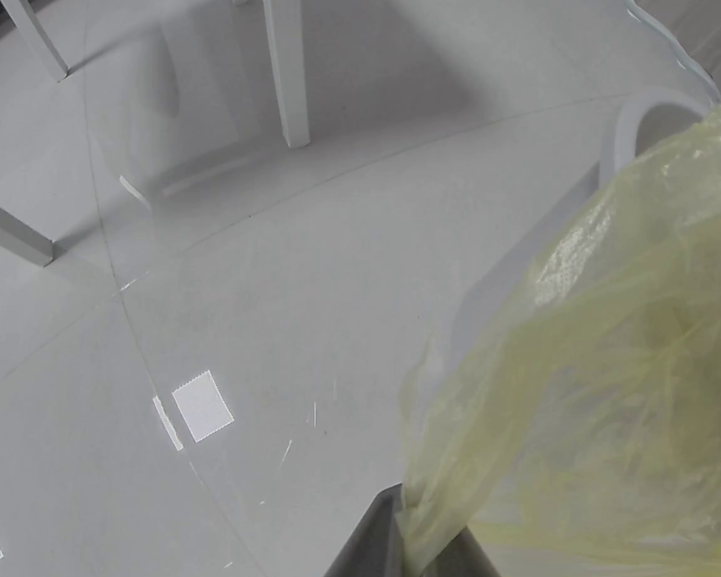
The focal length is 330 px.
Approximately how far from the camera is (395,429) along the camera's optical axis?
0.911 feet

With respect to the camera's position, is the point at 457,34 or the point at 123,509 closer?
the point at 123,509

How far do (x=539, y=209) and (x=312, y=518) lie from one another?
1.379 feet

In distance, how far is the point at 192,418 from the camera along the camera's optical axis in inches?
10.63

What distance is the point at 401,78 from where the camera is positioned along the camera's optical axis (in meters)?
0.406

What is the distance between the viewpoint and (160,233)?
12.62 inches

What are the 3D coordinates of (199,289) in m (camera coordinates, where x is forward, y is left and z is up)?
(0.305, 0.157, 0.001)

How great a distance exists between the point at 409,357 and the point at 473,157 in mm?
256

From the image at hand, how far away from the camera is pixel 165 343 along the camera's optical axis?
0.946 feet

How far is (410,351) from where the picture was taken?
30.0 cm

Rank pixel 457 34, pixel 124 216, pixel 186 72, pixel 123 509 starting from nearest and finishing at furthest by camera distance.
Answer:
1. pixel 123 509
2. pixel 124 216
3. pixel 186 72
4. pixel 457 34

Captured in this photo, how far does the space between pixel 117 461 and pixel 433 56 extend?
25.23 inches

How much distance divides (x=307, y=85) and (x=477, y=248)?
0.992 ft

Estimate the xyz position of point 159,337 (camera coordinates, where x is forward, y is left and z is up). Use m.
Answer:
(0.289, 0.195, -0.044)

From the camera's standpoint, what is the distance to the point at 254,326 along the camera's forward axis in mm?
298

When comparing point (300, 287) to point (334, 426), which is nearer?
point (334, 426)

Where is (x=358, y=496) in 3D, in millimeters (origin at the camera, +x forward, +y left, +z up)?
(258, 5, -186)

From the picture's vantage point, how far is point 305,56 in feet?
1.346

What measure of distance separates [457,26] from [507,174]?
0.330 m

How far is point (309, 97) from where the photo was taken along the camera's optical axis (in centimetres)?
38.5

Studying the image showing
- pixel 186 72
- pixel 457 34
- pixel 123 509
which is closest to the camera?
pixel 123 509

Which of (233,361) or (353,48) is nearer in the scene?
(233,361)

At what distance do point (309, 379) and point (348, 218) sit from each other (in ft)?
0.540
